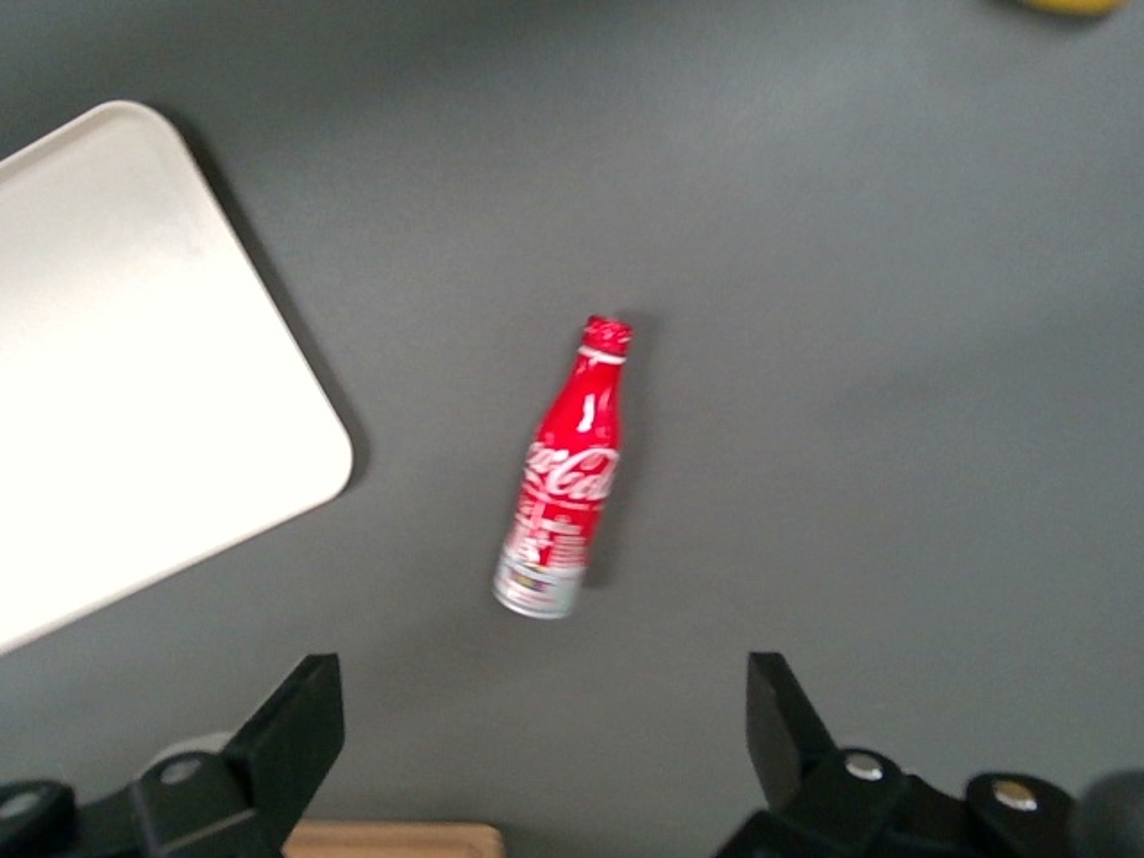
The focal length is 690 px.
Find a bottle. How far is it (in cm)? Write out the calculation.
Position in the image: (574, 454)
Edges: (527, 616), (612, 318)
Apparent size = √((612 − 527)² + (616 − 318)²) = 310 px
Real size ≈ 19.0 cm
Depth = focal length × real size ÷ apparent size = 690 × 19.0 ÷ 310 = 42.3 cm
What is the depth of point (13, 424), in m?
0.450
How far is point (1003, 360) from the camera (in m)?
0.419
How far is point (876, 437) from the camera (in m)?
0.432
